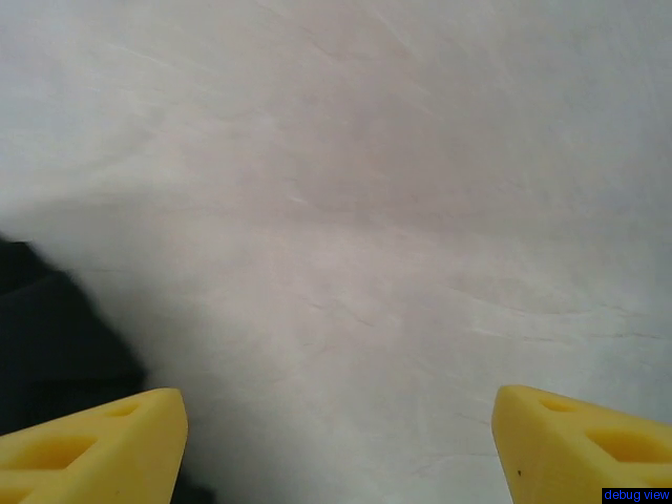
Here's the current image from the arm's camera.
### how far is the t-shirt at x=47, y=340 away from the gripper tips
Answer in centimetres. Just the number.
11.9

